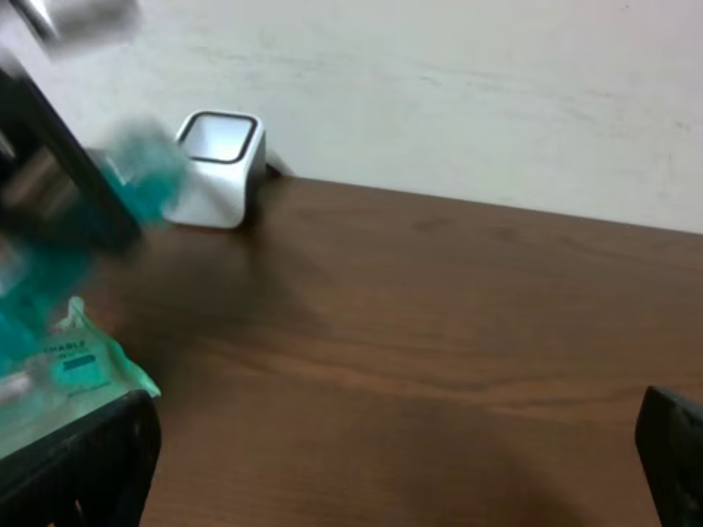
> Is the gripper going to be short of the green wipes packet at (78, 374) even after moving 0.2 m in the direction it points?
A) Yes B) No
B)
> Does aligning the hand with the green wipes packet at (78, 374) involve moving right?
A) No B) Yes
A)
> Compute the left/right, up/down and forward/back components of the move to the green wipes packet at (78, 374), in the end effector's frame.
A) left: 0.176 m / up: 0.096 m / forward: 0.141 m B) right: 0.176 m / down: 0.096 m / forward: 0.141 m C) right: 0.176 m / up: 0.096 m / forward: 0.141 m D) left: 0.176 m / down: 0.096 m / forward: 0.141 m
D)
